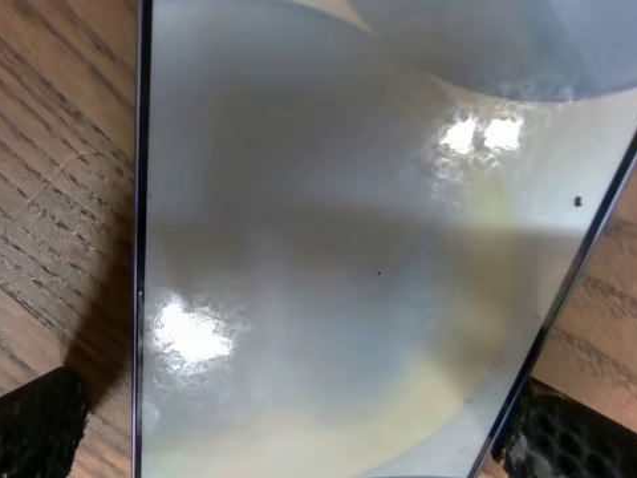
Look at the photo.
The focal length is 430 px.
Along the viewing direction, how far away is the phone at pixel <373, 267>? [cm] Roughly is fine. 9 cm.
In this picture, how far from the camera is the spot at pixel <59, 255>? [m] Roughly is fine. 0.08 m.
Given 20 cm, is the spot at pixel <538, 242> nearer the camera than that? Yes.
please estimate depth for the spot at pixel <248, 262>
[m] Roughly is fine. 0.08 m.
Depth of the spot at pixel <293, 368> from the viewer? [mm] 96 mm.
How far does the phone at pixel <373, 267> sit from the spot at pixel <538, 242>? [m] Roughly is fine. 0.03 m.
